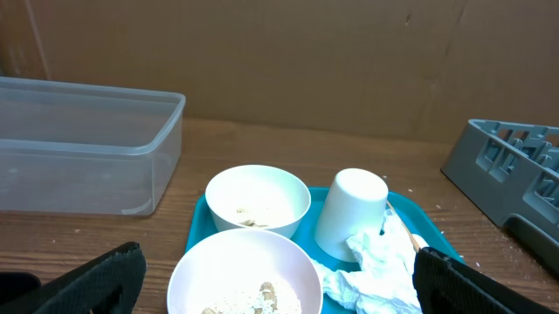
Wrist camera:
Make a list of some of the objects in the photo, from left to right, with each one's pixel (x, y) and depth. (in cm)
clear plastic container: [65, 147]; 27.3 cm
blue tray: [203, 227]; 32.8 cm
white bowl: [219, 264]; 24.4 cm
white bowl: [281, 194]; 36.1 cm
white cup: [355, 201]; 28.2 cm
crumpled white tissue: [383, 283]; 25.3 cm
gray dish rack: [509, 171]; 40.6 cm

